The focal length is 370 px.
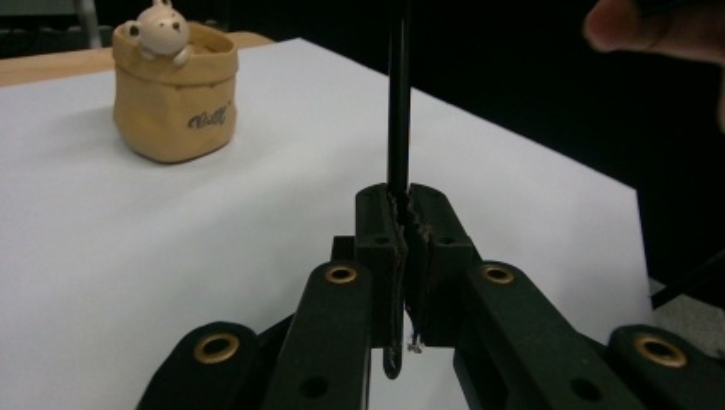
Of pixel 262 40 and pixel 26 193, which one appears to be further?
pixel 262 40

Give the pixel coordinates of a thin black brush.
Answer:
(397, 103)

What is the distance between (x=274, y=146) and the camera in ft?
1.048

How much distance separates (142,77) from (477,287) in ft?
0.801

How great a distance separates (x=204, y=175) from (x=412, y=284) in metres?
0.221

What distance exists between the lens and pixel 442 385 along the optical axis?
0.614 feet

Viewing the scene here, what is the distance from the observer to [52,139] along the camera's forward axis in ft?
0.842

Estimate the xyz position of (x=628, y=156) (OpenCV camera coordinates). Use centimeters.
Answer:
(52.0, -9.6, 72.1)

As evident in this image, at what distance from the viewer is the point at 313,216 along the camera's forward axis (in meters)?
0.262

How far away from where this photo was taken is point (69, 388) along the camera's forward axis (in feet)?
0.478

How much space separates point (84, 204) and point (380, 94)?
1.134ft

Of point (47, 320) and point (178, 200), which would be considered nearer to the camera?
point (47, 320)

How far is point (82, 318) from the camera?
0.168 m

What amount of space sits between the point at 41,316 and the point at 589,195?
1.496 feet

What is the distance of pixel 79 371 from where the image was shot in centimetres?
15.1

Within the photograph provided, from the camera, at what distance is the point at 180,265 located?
0.666ft

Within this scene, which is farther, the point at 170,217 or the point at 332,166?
the point at 332,166

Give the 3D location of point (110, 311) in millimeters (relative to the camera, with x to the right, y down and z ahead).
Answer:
(-119, 50, 173)
